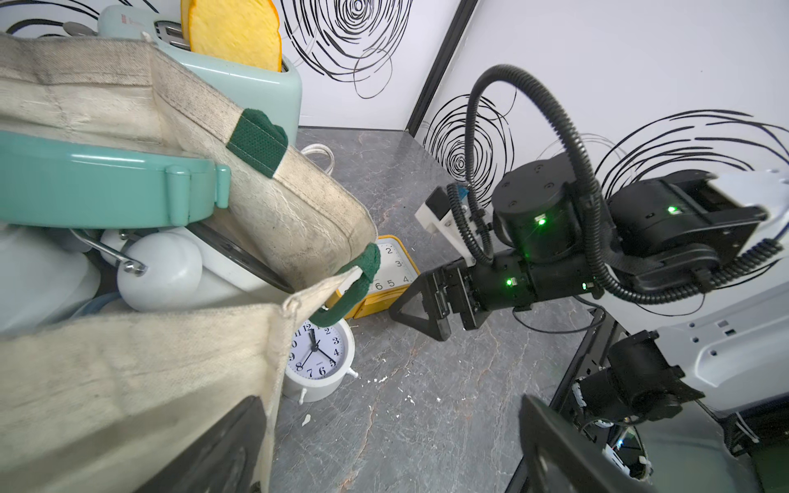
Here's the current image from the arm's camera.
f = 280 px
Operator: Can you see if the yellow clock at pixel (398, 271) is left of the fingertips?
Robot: No.
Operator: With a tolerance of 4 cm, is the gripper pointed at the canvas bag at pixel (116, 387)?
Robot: No.
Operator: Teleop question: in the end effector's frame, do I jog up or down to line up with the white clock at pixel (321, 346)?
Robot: Down.
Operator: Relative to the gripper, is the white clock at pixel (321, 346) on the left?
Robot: Yes.
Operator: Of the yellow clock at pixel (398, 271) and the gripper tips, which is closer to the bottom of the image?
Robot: The gripper tips.
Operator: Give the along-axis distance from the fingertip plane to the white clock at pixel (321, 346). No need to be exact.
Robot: 17 cm.
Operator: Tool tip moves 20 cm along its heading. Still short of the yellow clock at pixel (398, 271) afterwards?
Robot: Yes.
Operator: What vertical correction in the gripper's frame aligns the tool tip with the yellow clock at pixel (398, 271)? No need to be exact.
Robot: Down: 13 cm.
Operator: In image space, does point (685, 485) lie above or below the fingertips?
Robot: Below.
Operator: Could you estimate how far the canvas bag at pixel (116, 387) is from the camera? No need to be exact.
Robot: 10 cm.
